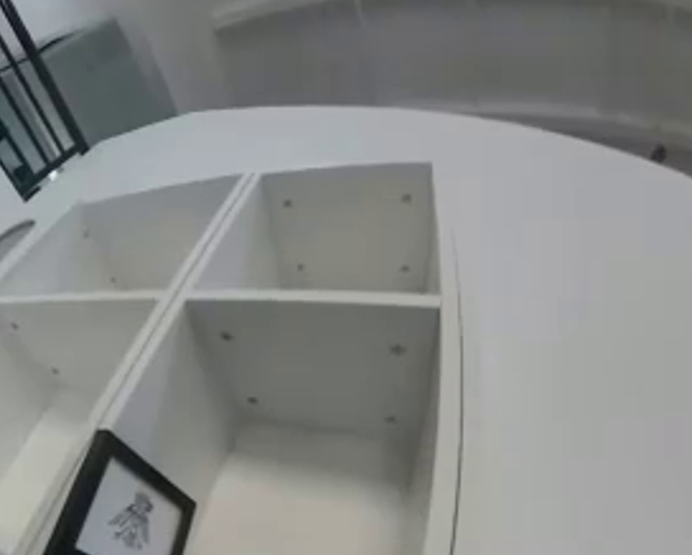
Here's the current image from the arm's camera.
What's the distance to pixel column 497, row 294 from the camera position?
720mm
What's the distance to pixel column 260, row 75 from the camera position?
3571mm
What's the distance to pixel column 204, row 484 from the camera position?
423mm
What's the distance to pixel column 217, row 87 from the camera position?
3670mm
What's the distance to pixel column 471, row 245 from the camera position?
836mm
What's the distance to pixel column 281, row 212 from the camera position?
668mm
